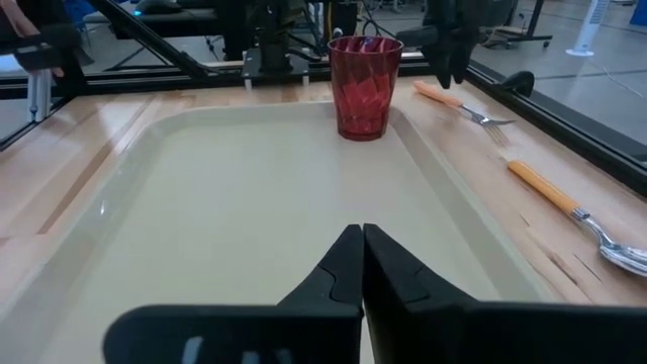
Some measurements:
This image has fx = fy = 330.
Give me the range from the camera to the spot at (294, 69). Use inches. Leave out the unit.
24
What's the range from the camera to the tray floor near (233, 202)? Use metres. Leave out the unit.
0.34
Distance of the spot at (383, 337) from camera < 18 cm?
yes
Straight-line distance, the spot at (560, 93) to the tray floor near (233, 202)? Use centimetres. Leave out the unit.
307
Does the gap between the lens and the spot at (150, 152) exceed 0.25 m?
yes
